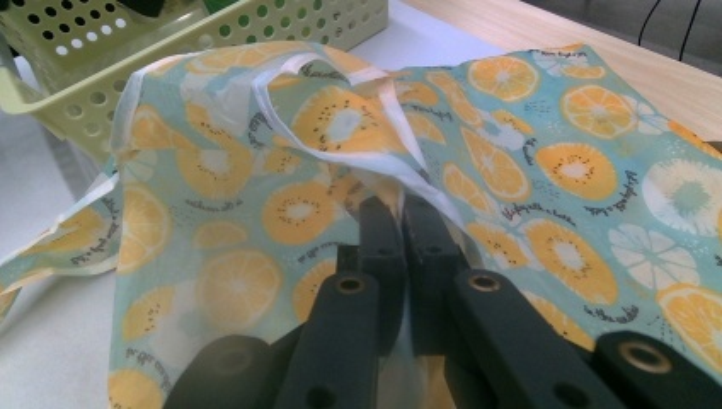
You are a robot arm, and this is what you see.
Prompt: Roughly how far is the surface at (521,43) from the perforated basket wall located at (213,33) in the actual scene (millimetres)?
Response: 265mm.

Prompt: What's the camera's distance to the orange-slice print cloth bag located at (528,169) (millimetres)?
Response: 227mm.

Prompt: If I'm looking through this camera, how far away is the surface at (45,264) (millimetres)?
Response: 211mm.

Prompt: Give me the direct distance from the surface at (464,190) to the orange-slice print cloth bag located at (528,169). Use millimetres.
Response: 43mm.

Prompt: What's the range from the camera to the perforated basket wall located at (213,33) (millimetres)?
Response: 244mm.

Prompt: Depth-wise, the surface at (421,120) or the surface at (521,43): which comes first?
Response: The surface at (421,120).

